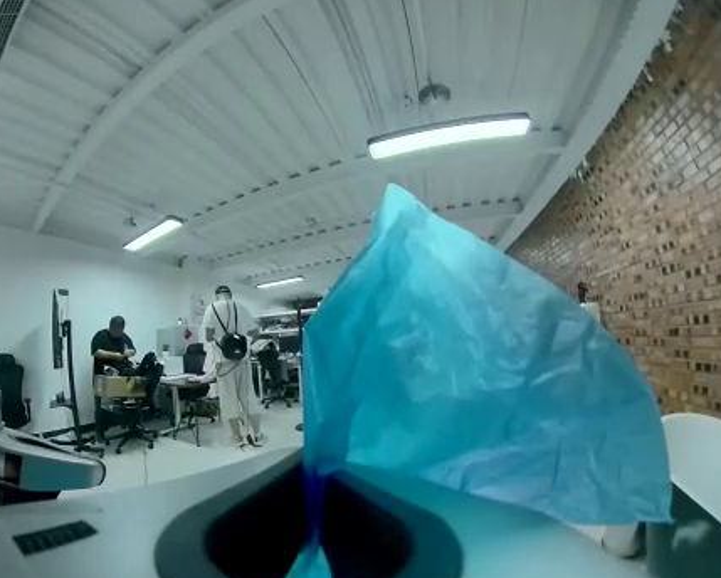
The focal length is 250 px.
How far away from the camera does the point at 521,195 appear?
305.1 cm

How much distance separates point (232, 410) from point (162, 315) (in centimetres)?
227.5

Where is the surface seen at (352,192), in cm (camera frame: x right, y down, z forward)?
(-7.8, -112.2, 289.2)

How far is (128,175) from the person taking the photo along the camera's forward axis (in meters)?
1.729

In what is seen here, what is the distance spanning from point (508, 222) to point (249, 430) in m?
4.566

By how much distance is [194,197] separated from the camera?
2376 mm

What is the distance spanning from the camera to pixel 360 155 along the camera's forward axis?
2308 millimetres

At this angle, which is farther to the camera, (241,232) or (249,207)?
(241,232)

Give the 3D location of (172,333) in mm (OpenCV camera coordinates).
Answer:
(-2710, 587, 2972)

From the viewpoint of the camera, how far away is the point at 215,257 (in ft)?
13.555

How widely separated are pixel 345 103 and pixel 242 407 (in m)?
2.854

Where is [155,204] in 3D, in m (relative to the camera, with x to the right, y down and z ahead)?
(-2.269, -1.062, 2.266)

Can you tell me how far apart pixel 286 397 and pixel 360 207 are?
11.311 ft

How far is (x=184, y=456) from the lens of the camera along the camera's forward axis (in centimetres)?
170.7

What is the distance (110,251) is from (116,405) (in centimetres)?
225.7

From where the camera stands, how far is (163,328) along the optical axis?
10.033 feet

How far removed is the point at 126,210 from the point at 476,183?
408.2cm

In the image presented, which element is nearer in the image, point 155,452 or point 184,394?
point 155,452

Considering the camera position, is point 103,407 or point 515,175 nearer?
point 103,407

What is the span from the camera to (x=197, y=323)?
3760mm

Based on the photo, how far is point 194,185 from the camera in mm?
2204
